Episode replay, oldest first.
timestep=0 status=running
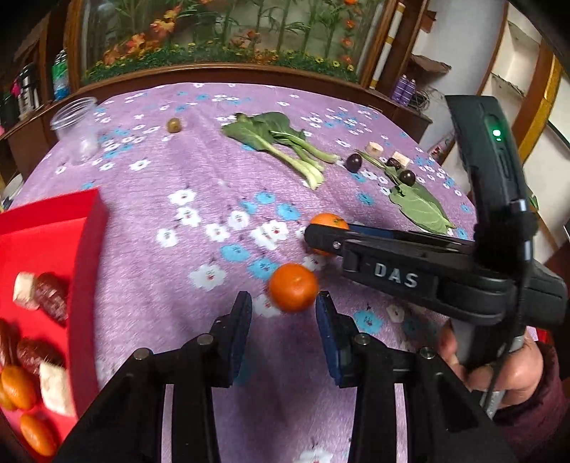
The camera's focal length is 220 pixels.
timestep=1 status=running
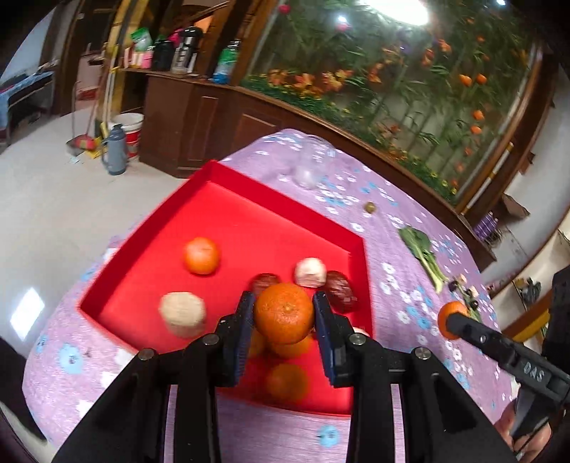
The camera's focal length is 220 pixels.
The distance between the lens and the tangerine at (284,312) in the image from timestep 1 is 0.105 m.
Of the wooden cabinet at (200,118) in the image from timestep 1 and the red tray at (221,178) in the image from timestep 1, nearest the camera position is the red tray.
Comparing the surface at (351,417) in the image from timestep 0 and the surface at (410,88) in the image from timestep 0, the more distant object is the surface at (410,88) in the image from timestep 0.
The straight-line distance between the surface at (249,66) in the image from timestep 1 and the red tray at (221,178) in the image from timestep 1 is 1.315 m.
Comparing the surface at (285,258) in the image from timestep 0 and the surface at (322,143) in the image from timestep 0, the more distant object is the surface at (322,143) in the image from timestep 0.
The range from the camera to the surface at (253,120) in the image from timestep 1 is 1.241 m.
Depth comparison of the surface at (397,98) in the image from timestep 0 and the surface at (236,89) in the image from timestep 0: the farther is the surface at (397,98) in the image from timestep 0.
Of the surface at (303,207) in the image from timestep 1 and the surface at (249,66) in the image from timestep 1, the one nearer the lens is the surface at (303,207) in the image from timestep 1.
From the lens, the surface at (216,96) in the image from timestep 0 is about 0.397 m away.
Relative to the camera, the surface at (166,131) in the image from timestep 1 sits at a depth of 1.224 m.
